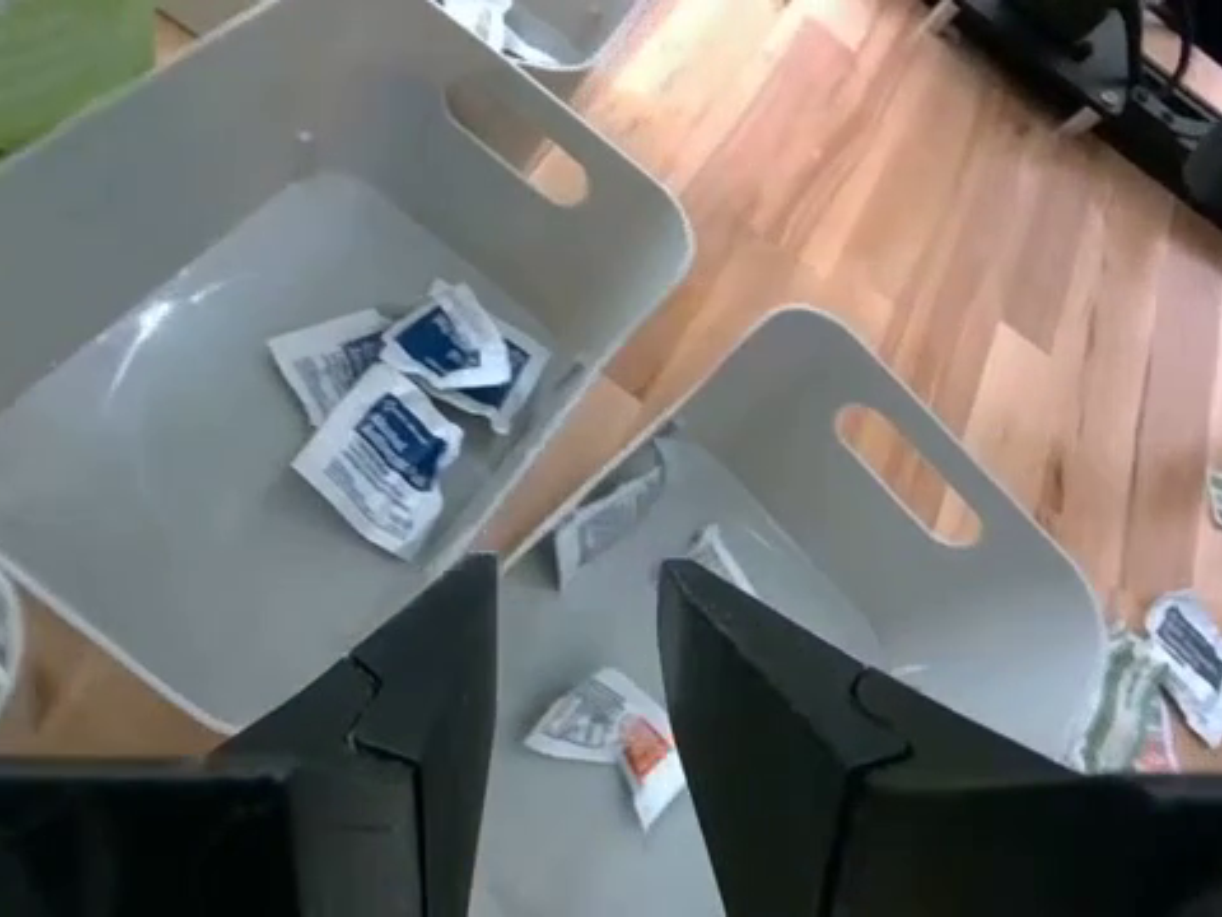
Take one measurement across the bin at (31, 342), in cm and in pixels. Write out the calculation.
Physical size ≈ 15.6 cm
Edge pixels: (50, 138), (489, 510)
Size in the image = √((489 − 50)² + (510 − 138)²) = 575 px
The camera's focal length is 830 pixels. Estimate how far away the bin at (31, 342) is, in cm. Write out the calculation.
Depth = focal length × physical size / size in the image = 830 × 15.6 / 575 = 22.5 cm
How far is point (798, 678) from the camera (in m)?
0.072
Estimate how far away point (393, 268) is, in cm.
30.0
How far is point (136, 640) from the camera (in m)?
0.226
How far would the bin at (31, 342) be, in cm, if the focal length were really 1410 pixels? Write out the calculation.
Depth = focal length × physical size / size in the image = 1410 × 15.6 / 575 = 38.3 cm
